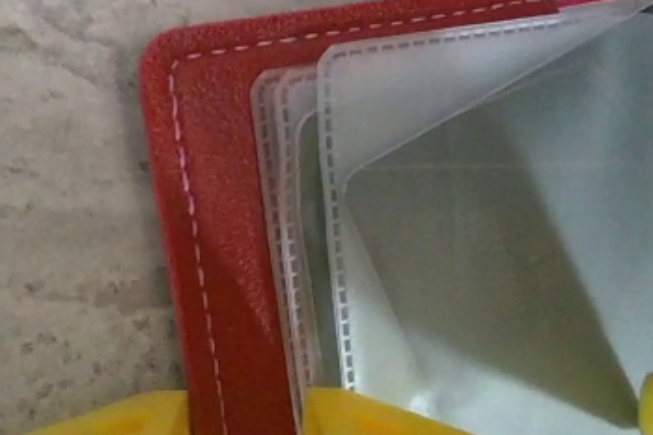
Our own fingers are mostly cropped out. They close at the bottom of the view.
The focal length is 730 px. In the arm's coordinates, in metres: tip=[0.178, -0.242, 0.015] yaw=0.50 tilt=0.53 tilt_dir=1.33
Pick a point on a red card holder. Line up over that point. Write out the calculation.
Red card holder: at (217, 264)
Where the gripper would land: (247, 428)
Offset right in the image ≈ -0.004 m
Offset up in the image ≈ 0.022 m
Image right, in the arm's axes = (cos(yaw), sin(yaw)) = (cos(0.50), sin(0.50)) = (0.878, 0.479)
Image up, in the arm's axes = (-sin(yaw), cos(yaw)) = (-0.479, 0.878)
Move = offset right * image right + offset up * image up = -0.004 * (0.878, 0.479) + 0.022 * (-0.479, 0.878) = (-0.014, 0.017) m
Goal = tip + move = (0.178, -0.242) + (-0.014, 0.017) = (0.164, -0.225) m
Length of the move = sqrt((-0.014)^2 + 0.017^2) = 0.022 m
Already lined up (within 0.02 m)? 0.022 >= 0.02, so no
